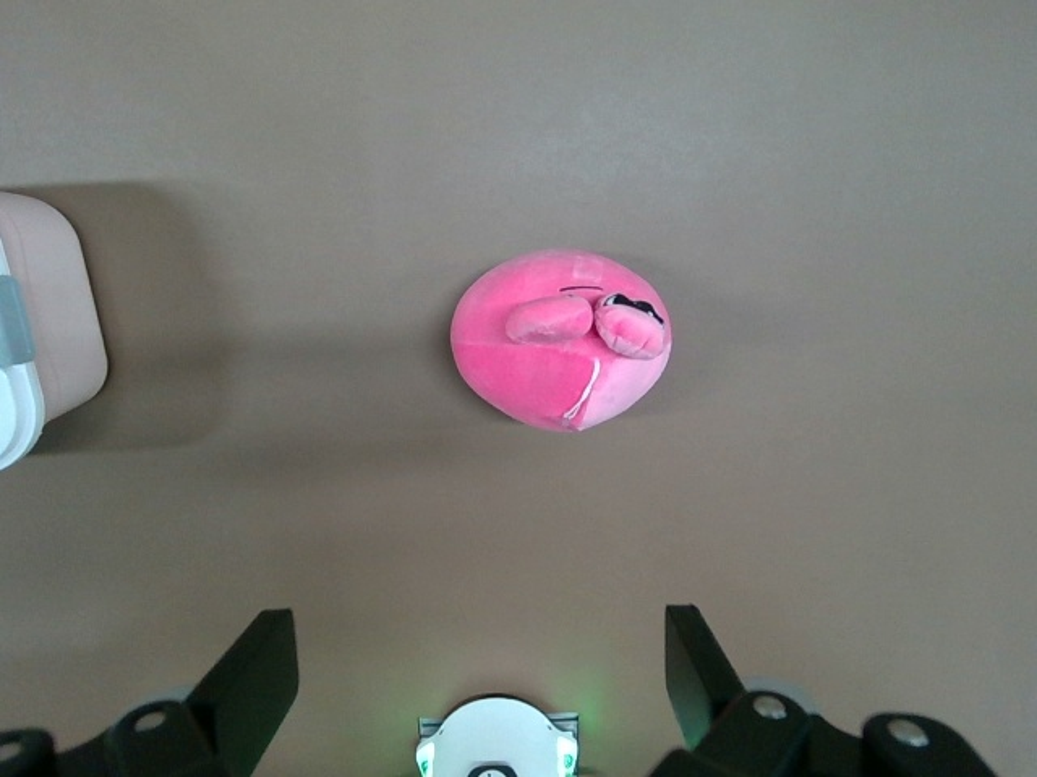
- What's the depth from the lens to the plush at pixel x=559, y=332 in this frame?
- 42.5cm
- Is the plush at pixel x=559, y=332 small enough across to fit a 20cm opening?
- Yes
